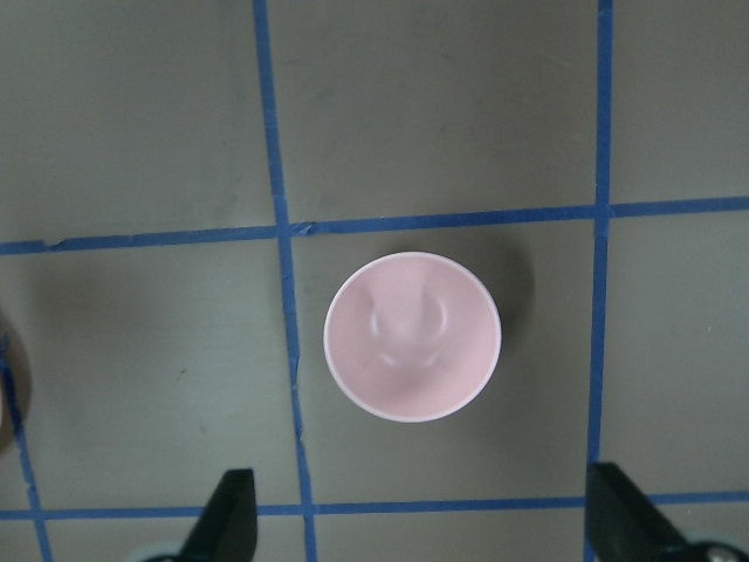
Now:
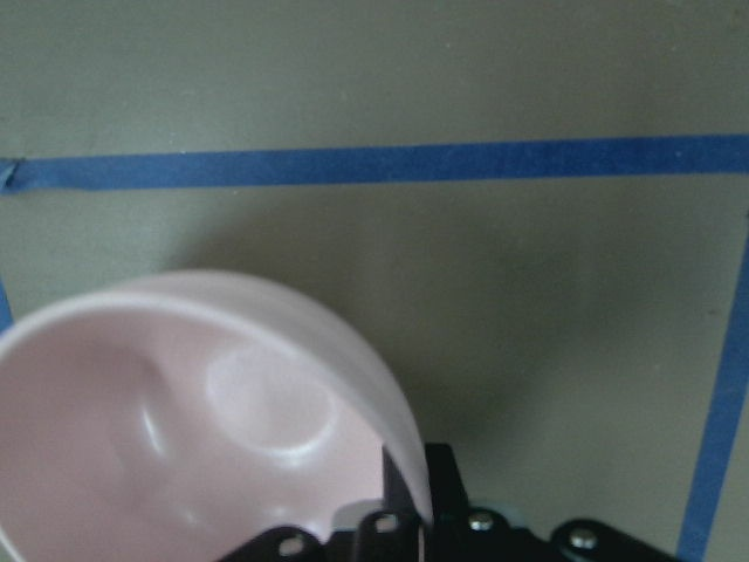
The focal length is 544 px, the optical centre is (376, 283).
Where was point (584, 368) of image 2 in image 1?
[540, 299]
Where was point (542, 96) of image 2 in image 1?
[515, 194]
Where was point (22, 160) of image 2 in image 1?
[314, 222]
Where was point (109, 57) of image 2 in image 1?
[357, 184]
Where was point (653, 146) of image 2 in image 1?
[555, 210]
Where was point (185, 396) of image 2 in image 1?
[373, 320]
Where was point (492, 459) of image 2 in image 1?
[505, 345]
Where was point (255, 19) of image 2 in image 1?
[413, 170]
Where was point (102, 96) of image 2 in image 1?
[352, 198]
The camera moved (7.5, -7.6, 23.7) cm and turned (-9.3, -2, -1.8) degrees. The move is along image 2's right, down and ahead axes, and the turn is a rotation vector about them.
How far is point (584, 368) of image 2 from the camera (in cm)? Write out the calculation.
Match in image 1: (540, 299)
Lens distortion: small
With the camera's turn undone = (540, 299) rotated by (9.3, 2, 1.8) degrees = (563, 216)
Parallax in y = 216 − 368 = -152 px
Pixels from centre = 216 − 283 = -67 px
Depth = (focal length × move down − pixels from centre × move ahead) / parallax = (544 × (-7.6) − (-67) × 23.7) / (-152) = (-4134.4 − (-1587.9)) / (-152) = -2546.5 / (-152) = 16.8 cm
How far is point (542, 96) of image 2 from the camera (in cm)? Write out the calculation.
Match in image 1: (515, 194)
Lens distortion: small
With the camera's turn undone = (515, 194) rotated by (9.3, 2, 1.8) degrees = (546, 104)
Parallax in y = 104 − 96 = 8 px, too small to triangulate
Depth ≈ 13.8 cm
